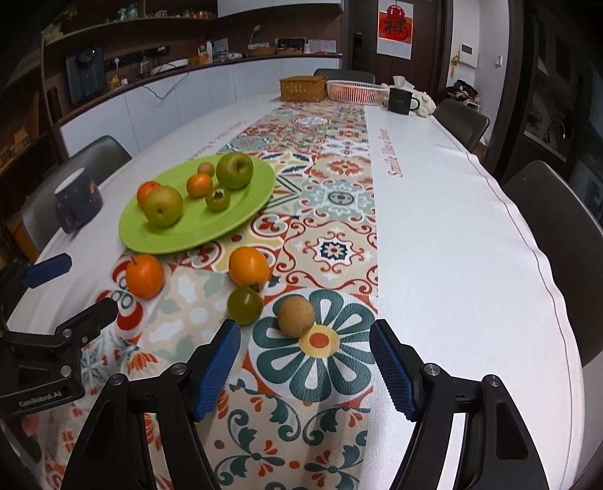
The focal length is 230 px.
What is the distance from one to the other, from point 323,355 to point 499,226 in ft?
1.071

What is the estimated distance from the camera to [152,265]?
17.6 cm

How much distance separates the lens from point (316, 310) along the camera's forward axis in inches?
7.13

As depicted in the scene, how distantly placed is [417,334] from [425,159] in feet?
1.241

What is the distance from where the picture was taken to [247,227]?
9.80 inches

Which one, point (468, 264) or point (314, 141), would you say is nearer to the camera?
point (468, 264)

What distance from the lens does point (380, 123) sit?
55.2 cm

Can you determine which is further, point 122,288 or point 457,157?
point 457,157

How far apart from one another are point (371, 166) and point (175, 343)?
0.363 meters

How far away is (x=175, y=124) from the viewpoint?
1087 millimetres

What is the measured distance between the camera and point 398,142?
0.447 metres

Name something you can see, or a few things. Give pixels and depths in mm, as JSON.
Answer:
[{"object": "brown fruit", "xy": [296, 315], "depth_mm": 153}, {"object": "green fruit", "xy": [245, 305], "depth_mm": 159}]

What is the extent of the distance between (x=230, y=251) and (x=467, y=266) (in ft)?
0.834

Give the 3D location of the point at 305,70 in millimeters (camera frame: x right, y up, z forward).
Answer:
(6, 1528, 1424)

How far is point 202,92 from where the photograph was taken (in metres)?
1.213

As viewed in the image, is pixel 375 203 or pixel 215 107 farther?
pixel 215 107

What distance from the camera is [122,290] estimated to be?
7.51 inches

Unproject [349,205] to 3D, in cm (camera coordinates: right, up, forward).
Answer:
(5.5, 6.6, 27.5)
